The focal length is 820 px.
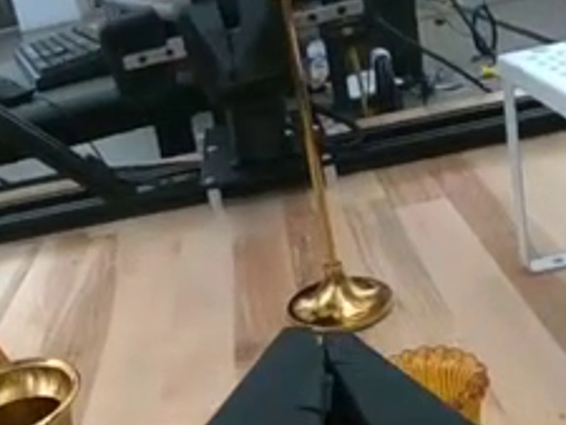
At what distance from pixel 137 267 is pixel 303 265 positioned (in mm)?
139

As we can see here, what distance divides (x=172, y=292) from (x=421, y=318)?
18.7 cm

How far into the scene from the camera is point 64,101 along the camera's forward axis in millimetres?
987

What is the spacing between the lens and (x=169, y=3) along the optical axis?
21.63 inches

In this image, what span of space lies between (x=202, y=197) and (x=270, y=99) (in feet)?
0.357

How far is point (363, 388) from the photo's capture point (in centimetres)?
8.4

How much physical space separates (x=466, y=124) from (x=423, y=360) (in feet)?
1.754

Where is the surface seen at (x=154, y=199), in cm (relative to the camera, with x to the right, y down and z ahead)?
(-11.9, -1.1, 74.9)

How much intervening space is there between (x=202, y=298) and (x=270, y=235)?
0.346 ft

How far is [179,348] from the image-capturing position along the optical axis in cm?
50.3

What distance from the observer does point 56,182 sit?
2.741 ft

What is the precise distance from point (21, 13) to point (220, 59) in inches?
151.92

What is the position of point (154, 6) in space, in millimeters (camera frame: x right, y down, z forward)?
(-88, -140, 554)

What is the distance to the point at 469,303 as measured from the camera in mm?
493

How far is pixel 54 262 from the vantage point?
0.678 m

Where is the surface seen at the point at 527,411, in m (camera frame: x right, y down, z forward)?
(0.113, 0.093, 0.385)

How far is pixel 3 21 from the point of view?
13.281ft

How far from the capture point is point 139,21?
1.841 feet
